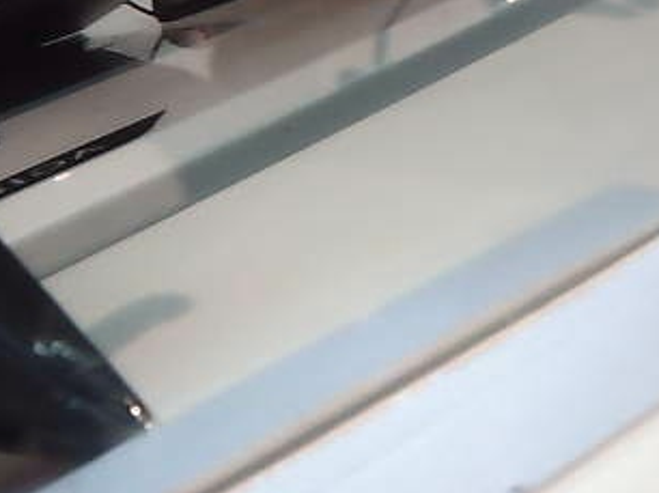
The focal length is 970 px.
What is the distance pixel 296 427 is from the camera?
119 millimetres

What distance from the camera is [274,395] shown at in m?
0.125

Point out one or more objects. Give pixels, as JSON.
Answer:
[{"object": "mirror", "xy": [390, 216]}]

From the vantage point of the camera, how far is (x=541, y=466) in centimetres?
12.3

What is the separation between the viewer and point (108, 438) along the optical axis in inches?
4.79

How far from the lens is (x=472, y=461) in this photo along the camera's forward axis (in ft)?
0.395

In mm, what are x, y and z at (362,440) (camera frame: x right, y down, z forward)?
(4, 24, 117)

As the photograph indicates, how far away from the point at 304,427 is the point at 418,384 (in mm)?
15

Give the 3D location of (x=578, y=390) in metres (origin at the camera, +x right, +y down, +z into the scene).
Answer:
(0.033, 0.019, 0.127)

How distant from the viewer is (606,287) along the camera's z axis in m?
0.132

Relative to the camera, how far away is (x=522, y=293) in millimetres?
134

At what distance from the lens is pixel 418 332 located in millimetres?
130

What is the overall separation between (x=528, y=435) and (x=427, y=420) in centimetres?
1.4
